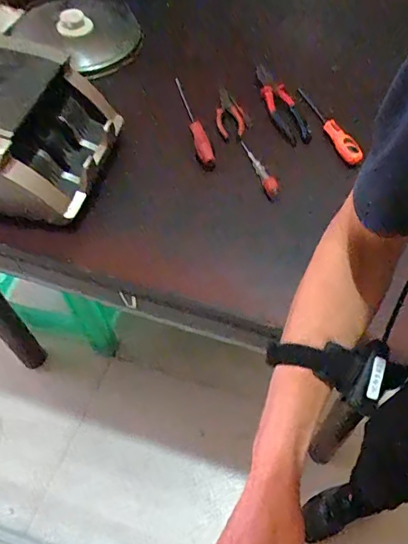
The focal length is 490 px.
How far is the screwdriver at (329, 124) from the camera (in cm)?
90.7
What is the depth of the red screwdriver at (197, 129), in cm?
89.6
